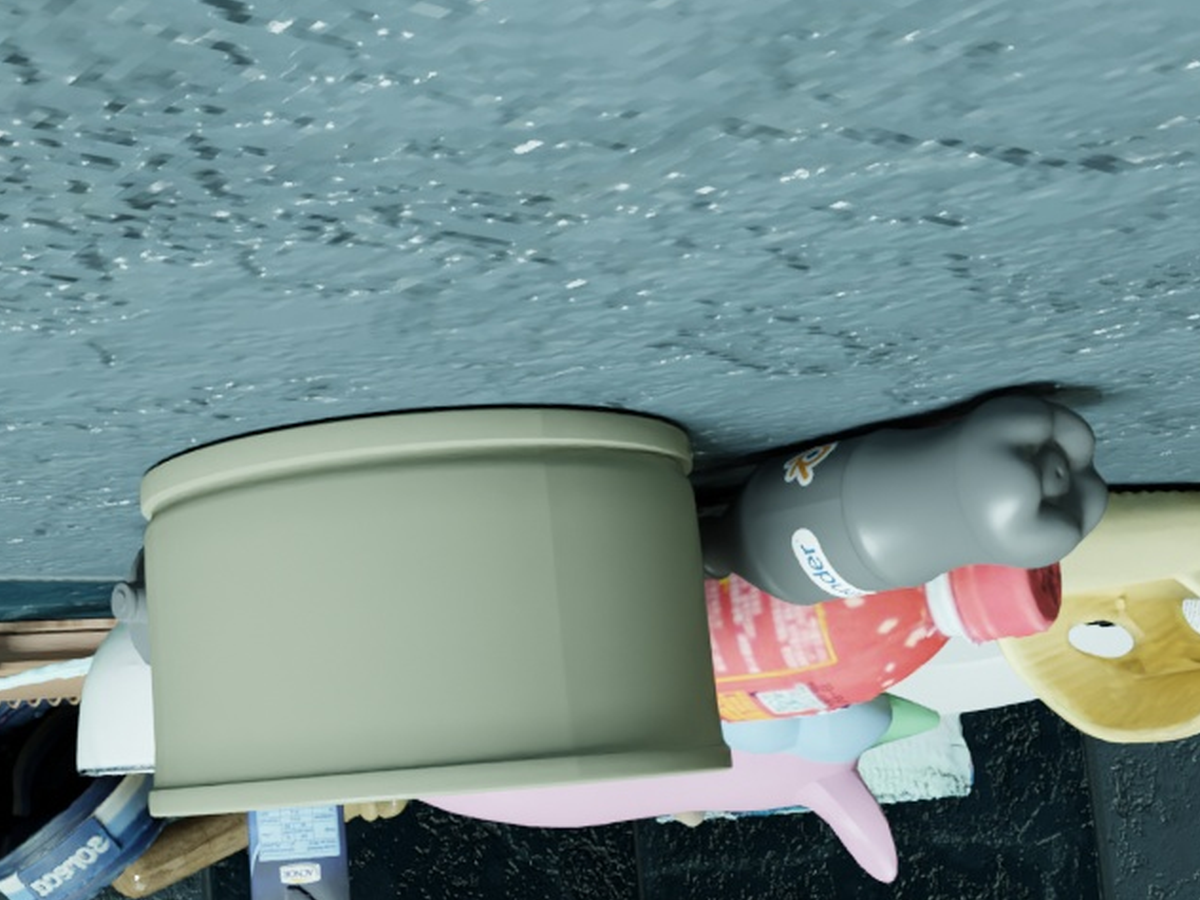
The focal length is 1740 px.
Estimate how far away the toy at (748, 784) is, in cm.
65.0
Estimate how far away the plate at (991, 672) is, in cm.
79.9
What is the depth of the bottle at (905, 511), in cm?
39.7
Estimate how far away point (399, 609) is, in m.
0.353
